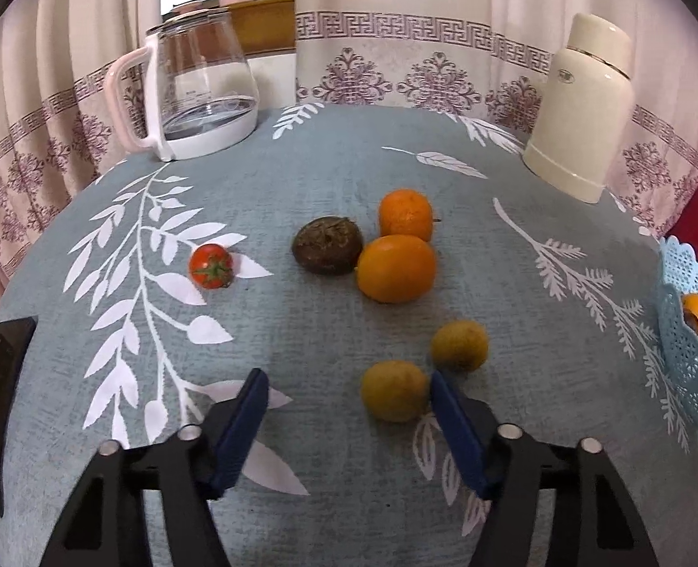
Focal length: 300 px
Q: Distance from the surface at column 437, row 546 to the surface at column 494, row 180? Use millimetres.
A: 298 millimetres
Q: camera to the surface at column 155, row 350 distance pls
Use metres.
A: 0.133 metres
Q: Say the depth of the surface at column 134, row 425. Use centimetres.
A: 10.4 centimetres
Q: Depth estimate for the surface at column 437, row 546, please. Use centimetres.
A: 7.8 centimetres
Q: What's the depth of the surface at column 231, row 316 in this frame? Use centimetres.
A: 15.2 centimetres
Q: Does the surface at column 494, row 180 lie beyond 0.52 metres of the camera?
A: no
